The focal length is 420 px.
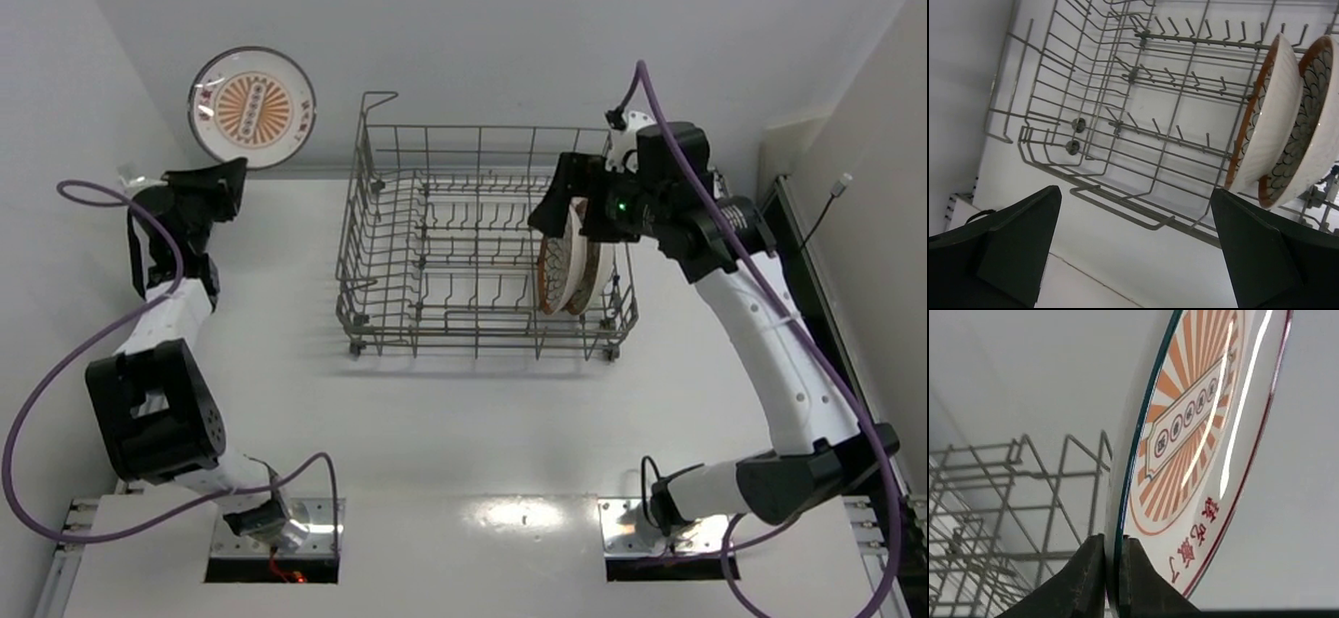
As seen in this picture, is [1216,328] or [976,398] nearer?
[1216,328]

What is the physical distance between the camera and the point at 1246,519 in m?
0.618

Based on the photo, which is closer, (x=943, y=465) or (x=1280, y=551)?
(x=943, y=465)

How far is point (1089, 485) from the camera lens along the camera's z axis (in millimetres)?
610

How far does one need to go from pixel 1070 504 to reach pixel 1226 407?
462 millimetres

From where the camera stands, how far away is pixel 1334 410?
485 mm

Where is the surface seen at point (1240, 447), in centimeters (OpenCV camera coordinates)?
(6.2, -0.9, 24.9)

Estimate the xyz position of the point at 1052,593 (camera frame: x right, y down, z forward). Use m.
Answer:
(-0.017, 0.028, 0.088)

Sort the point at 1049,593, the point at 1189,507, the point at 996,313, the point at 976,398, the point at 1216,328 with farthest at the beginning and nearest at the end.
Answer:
the point at 976,398, the point at 996,313, the point at 1189,507, the point at 1216,328, the point at 1049,593

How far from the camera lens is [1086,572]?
102 millimetres

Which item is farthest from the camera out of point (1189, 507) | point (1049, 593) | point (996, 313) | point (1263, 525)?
point (1263, 525)

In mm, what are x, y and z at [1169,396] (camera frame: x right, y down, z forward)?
(13, -25, 163)

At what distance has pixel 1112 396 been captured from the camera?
1.606 ft

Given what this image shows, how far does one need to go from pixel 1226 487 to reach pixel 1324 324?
25.9 centimetres

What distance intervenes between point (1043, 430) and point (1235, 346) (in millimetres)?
362

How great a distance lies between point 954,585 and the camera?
20.25 inches

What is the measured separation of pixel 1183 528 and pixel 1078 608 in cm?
14.0

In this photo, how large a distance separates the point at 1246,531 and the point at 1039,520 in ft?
1.035

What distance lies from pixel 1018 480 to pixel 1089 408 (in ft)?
0.533

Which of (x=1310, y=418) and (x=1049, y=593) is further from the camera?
(x=1310, y=418)

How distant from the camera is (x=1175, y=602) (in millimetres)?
83

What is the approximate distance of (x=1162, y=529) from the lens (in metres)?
0.195

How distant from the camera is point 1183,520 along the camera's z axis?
214mm
